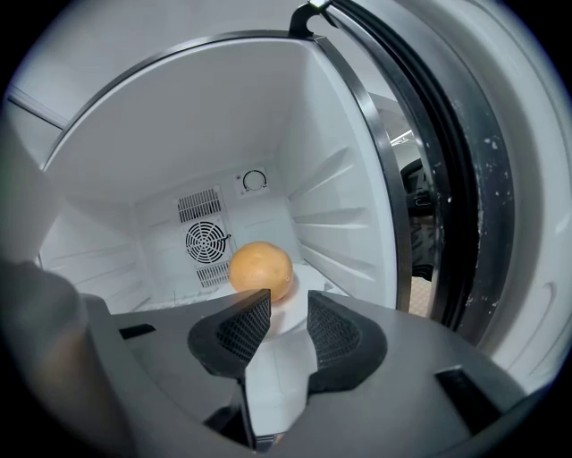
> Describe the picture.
A gripper with black, textured fingertips reaches into an open white compartment, like the inside of a small fridge, which holds a round orange object.
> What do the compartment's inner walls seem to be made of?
They seem to be made of smooth white plastic.
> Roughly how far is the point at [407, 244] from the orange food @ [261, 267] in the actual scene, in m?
0.123m
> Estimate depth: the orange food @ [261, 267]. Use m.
0.126m
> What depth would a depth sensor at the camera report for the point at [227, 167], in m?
0.233m
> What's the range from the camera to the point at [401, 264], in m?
0.078m
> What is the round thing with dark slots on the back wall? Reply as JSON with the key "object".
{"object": "fan vent"}
